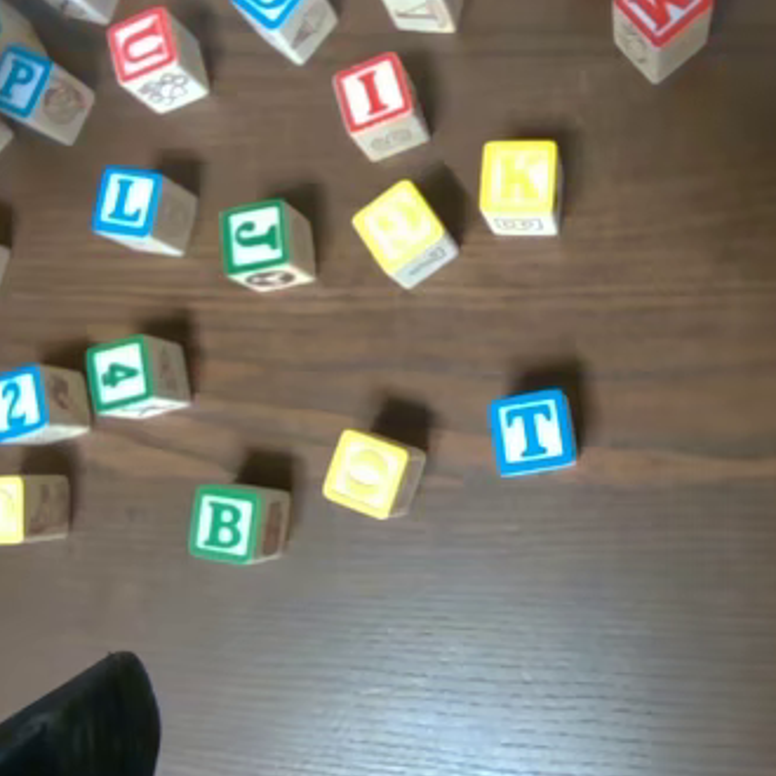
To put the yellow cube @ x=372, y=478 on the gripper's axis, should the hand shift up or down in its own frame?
For pointing at the yellow cube @ x=372, y=478, the required vertical shift in the gripper's own frame is down.
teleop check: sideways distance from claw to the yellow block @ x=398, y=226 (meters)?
For the yellow block @ x=398, y=226: 0.041 m left.
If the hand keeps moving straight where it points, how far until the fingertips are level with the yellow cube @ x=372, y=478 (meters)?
Roughly 0.201 m.
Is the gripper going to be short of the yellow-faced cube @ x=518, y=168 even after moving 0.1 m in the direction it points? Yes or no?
Yes
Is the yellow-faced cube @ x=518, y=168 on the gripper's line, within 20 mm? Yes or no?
No
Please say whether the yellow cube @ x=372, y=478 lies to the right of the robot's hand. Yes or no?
No
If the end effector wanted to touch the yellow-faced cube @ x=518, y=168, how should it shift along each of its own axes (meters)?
It's 0.008 m right, 0.034 m up and 0.252 m forward in the gripper's frame.
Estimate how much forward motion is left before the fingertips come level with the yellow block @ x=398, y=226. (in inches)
Still 9.8 in.
